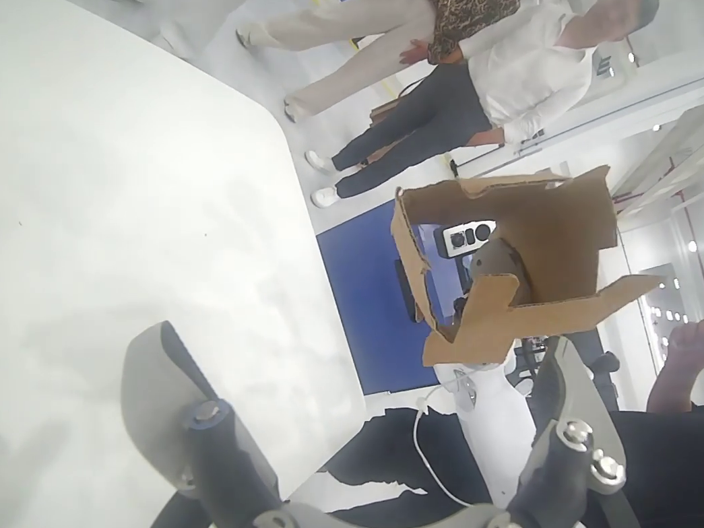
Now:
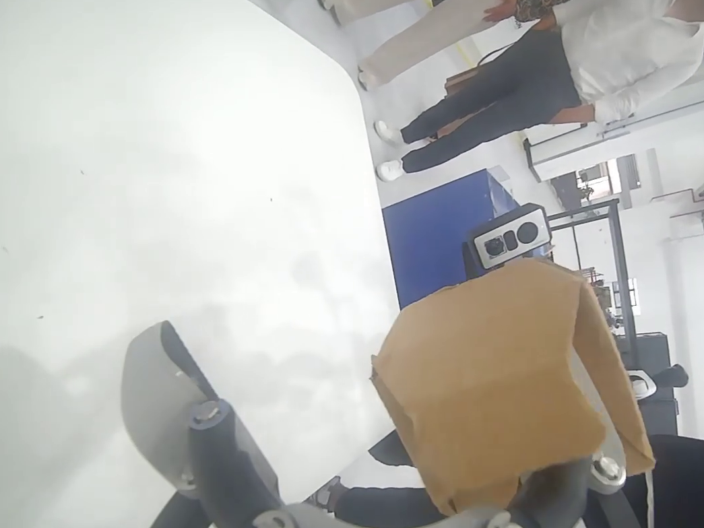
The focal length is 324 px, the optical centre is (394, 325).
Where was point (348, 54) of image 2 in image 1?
[273, 90]
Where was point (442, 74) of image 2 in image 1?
[369, 106]
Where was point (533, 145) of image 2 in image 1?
[459, 165]
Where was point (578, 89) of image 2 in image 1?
[487, 115]
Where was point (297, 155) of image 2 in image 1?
[229, 191]
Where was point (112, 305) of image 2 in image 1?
[59, 343]
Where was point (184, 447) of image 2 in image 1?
on the gripper
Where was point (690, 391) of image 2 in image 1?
[627, 375]
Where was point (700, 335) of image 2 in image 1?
[627, 323]
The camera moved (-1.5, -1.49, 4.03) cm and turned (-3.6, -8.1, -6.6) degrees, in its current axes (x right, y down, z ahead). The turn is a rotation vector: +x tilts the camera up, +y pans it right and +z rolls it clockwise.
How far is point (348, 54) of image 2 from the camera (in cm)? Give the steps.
Match in image 1: (273, 90)
Lens distortion: too large to triangulate
Depth: about 180.3 cm
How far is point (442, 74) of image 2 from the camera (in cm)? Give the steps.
Match in image 1: (369, 106)
Lens distortion: too large to triangulate
Depth: about 305.0 cm
